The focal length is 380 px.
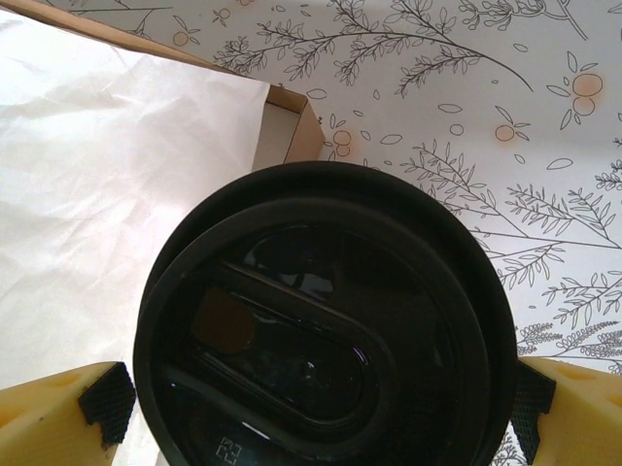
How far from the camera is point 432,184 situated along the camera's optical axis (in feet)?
0.620

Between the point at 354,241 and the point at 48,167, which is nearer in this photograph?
the point at 354,241

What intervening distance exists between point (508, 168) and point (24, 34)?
23.2cm

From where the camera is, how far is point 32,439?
0.062 m

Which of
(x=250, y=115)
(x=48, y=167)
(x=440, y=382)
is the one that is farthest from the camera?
(x=48, y=167)

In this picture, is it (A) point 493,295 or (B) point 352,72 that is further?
(B) point 352,72

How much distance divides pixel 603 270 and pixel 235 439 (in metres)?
0.184

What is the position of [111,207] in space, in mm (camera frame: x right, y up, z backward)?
(-89, 11, -165)

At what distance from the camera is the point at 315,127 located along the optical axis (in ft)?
0.546

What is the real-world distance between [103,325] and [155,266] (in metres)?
0.099

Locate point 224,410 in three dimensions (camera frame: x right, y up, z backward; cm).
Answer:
(-1.9, -3.7, -7.9)

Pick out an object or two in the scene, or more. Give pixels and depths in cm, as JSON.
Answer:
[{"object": "black lid", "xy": [321, 330], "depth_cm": 7.5}]

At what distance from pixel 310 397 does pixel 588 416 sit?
0.165 ft

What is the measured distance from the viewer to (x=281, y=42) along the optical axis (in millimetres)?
200

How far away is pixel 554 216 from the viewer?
181 mm

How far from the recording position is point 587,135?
179mm

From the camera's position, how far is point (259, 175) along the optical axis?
0.284ft

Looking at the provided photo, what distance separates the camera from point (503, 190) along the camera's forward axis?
184mm
